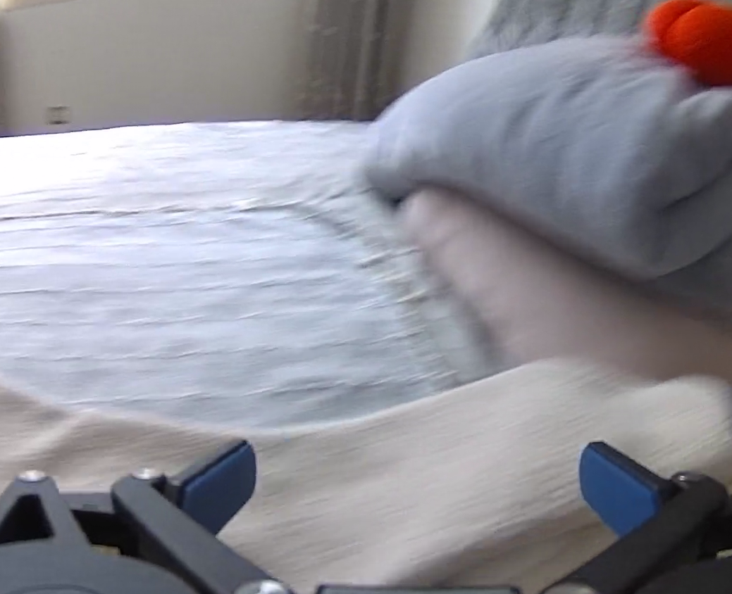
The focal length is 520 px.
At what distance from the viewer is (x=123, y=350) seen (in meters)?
0.499

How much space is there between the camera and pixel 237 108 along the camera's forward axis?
224.3cm

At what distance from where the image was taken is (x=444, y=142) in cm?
56.1

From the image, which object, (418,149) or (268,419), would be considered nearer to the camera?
(268,419)

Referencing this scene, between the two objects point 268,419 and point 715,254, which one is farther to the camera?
point 268,419

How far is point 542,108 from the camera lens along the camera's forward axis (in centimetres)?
45.8

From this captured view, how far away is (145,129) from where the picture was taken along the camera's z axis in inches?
50.89

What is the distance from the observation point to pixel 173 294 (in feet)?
1.975

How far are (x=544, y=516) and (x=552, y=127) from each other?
0.344 m

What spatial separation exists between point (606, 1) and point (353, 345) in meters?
1.030

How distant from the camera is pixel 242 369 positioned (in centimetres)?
49.4

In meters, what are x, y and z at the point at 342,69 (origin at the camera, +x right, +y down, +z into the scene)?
(-0.121, -1.006, 2.161)

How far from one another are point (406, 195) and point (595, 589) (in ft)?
2.603

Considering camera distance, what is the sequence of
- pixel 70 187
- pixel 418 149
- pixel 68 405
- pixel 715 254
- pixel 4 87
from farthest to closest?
1. pixel 4 87
2. pixel 70 187
3. pixel 418 149
4. pixel 68 405
5. pixel 715 254

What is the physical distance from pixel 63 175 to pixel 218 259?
537 millimetres

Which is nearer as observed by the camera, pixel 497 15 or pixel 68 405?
pixel 68 405

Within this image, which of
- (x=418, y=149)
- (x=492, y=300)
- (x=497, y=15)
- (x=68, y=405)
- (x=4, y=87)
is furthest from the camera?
(x=4, y=87)

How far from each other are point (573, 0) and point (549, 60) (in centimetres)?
78.9

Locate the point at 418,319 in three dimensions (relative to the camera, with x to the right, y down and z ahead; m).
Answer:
(0.060, 0.026, 0.601)

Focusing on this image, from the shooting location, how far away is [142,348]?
50.5 cm

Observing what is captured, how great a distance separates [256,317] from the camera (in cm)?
57.7

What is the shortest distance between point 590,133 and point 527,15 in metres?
1.101

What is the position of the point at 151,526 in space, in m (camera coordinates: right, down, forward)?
(-0.034, 0.035, 0.071)
